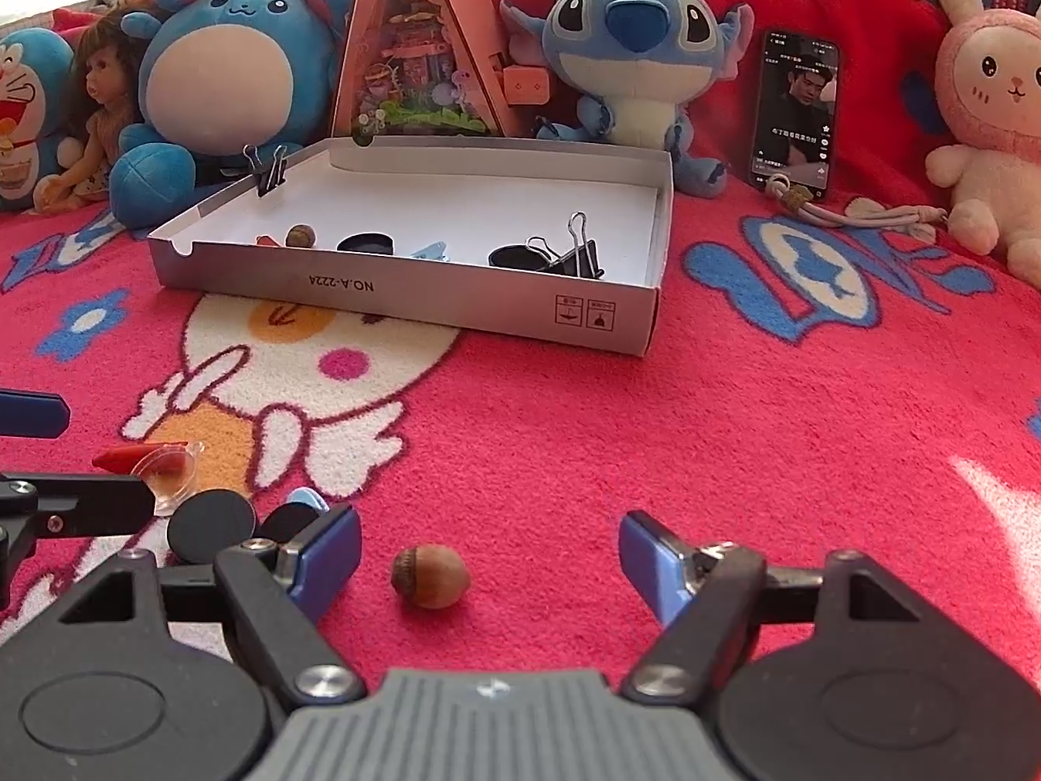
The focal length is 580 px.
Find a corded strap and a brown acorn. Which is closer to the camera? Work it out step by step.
Corded strap: pixel (866, 216), depth ≈ 38.2 cm
Brown acorn: pixel (430, 575), depth ≈ 15.7 cm
Depths: 15.7 < 38.2
Answer: brown acorn
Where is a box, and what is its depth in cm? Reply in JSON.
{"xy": [426, 291], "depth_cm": 26.6}
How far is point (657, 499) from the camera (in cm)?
19.2
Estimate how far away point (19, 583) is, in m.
0.152
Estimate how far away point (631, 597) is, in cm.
16.4
